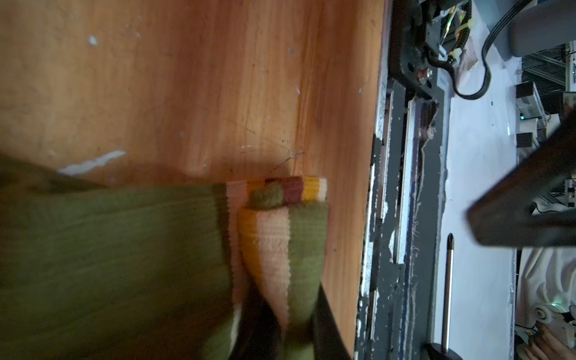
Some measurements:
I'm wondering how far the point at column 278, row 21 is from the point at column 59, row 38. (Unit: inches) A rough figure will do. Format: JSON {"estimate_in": 3}
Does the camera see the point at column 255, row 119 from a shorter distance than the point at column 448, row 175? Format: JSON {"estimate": true}
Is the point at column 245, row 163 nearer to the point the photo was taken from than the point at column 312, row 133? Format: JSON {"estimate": true}
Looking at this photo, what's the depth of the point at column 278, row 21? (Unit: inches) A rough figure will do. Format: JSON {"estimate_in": 4}
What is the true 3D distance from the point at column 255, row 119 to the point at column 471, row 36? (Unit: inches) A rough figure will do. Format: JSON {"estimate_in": 14}
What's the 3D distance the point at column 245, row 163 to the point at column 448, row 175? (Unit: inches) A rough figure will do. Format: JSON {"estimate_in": 9}
